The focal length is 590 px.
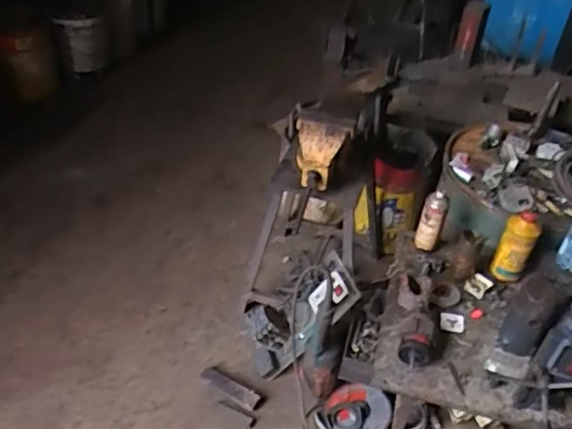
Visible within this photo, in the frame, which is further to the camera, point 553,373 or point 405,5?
point 405,5

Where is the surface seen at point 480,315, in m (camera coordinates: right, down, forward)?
(0.488, 0.252, 1.482)

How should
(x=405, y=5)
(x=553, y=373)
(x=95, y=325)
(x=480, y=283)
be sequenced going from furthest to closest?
(x=405, y=5), (x=95, y=325), (x=480, y=283), (x=553, y=373)

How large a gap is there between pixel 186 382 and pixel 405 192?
2.877 feet

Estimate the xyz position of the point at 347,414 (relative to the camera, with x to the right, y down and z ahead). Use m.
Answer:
(0.159, 0.515, 1.524)

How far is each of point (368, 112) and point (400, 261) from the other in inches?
26.78

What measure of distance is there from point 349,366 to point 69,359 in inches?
30.90

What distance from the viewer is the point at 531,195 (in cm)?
163.3

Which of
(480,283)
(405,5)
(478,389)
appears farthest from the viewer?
(405,5)

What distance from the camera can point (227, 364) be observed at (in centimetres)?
162.9

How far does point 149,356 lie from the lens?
1.668 m

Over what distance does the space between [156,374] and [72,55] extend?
1.496 metres

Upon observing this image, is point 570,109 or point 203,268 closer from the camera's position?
point 203,268

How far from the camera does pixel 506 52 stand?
2.315m

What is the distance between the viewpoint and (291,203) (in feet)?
6.367

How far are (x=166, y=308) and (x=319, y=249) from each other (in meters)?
0.533

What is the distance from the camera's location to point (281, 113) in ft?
8.382

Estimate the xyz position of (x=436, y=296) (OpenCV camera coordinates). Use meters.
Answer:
(0.383, 0.210, 1.504)

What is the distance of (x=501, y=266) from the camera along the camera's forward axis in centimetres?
154.0

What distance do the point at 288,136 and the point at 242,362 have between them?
78.3 centimetres

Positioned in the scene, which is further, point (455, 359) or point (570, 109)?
point (570, 109)

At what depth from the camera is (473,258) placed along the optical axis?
153.5 centimetres

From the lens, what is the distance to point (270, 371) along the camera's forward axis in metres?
1.643
